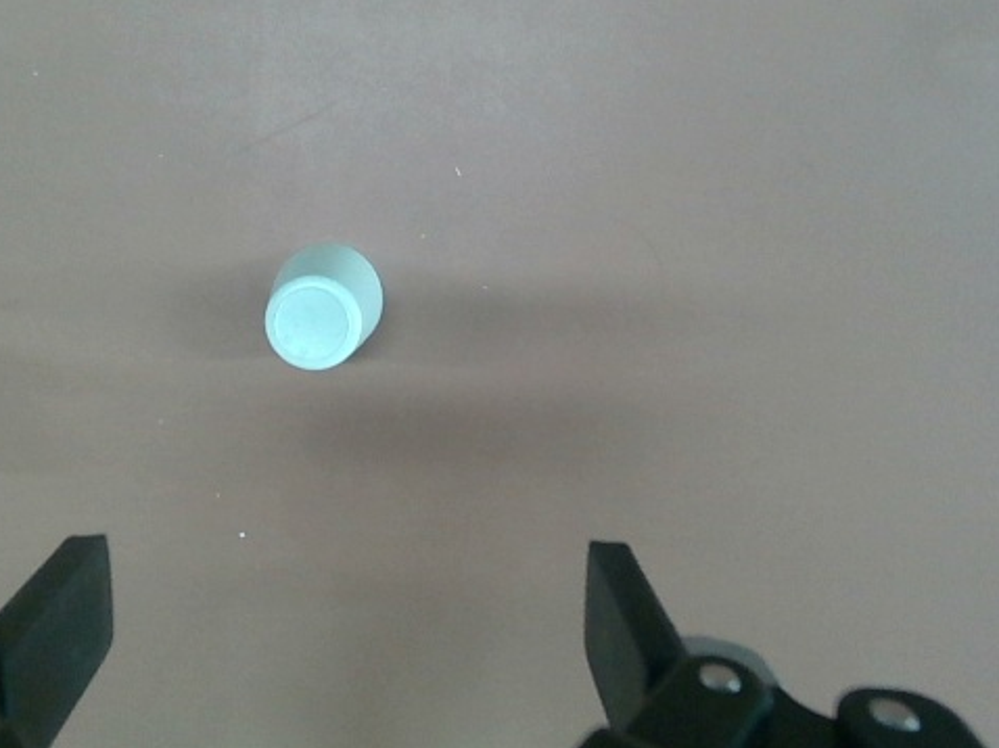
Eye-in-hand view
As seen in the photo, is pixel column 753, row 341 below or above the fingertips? above
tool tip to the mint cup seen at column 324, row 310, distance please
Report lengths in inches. 12.2 inches
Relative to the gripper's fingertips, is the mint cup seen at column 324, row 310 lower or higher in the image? higher
